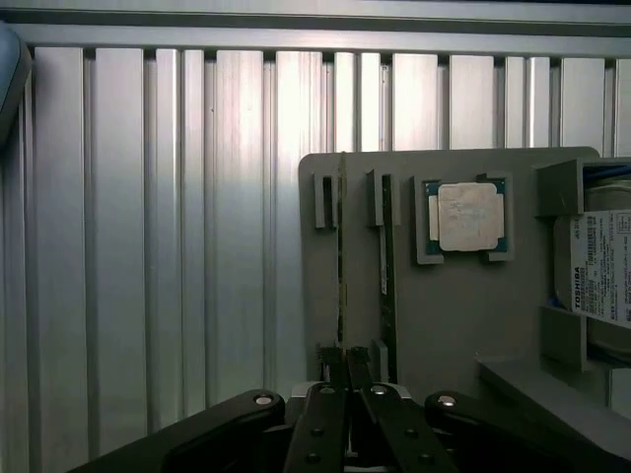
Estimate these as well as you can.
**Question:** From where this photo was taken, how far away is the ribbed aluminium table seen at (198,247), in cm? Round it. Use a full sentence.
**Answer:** The image puts the ribbed aluminium table seen at (198,247) at a depth of 26 cm.

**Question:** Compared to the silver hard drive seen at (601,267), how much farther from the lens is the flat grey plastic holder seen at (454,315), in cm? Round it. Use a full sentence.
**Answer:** The depth of the flat grey plastic holder seen at (454,315) exceeds that of the silver hard drive seen at (601,267) by 5 cm.

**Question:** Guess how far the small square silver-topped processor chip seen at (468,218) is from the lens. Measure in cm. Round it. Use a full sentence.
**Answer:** In this image, the depth of the small square silver-topped processor chip seen at (468,218) is roughly 25 cm.

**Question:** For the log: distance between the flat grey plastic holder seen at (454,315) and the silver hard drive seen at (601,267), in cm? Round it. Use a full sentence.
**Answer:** The direct distance between the flat grey plastic holder seen at (454,315) and the silver hard drive seen at (601,267) works out to 9 cm.

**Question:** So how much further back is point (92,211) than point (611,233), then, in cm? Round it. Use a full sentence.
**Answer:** The distance from the camera to point (92,211) exceeds that to point (611,233) by 5 cm.

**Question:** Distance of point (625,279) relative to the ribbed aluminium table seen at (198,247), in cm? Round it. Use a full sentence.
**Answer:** The straight-line distance between the ribbed aluminium table seen at (198,247) and point (625,279) is 25 cm.

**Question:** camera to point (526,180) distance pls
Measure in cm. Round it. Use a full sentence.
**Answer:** The z-distance from the camera to point (526,180) is 26 cm.

